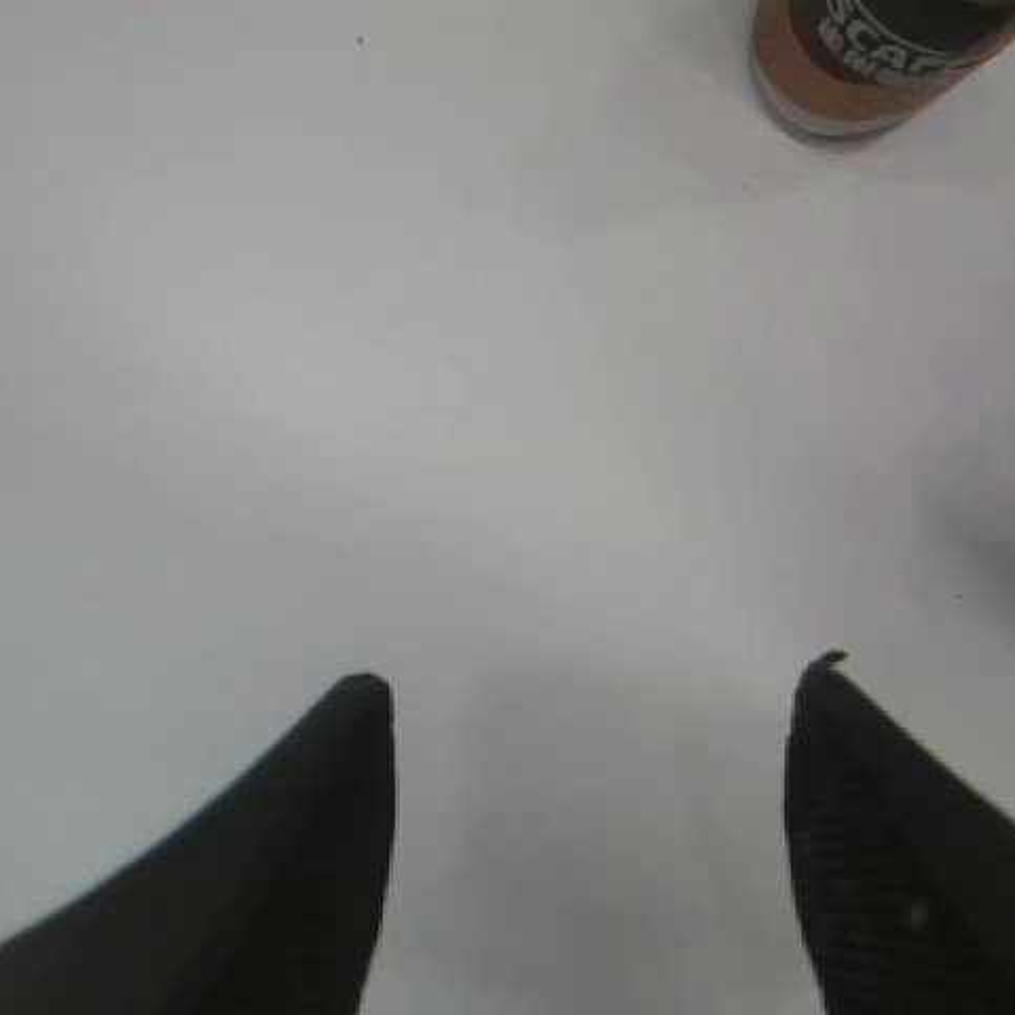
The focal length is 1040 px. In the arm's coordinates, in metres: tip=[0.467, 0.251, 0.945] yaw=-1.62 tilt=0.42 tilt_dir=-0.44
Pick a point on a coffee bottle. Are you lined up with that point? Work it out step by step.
Coffee bottle: pixel (849, 68)
Where the gripper would land: (480, 592)
Error right in the image ≈ 0.089 m
Error up in the image ≈ 0.138 m
Image right, in the arm's axes = (cos(yaw), sin(yaw)) = (cos(-1.62), sin(-1.62)) = (-0.049, -0.999)
Image up, in the arm's axes = (-sin(yaw), cos(yaw)) = (0.999, -0.049)
Move = error right * image right + error up * image up = 0.089 * (-0.049, -0.999) + 0.138 * (0.999, -0.049) = (0.134, -0.096) m
New position = tip + move = (0.467, 0.251) + (0.134, -0.096) = (0.601, 0.155) m
Length of the move = sqrt(0.134^2 + (-0.096)^2) = 0.165 m
Lined up (within 0.02 m)? 0.165 >= 0.02, so no
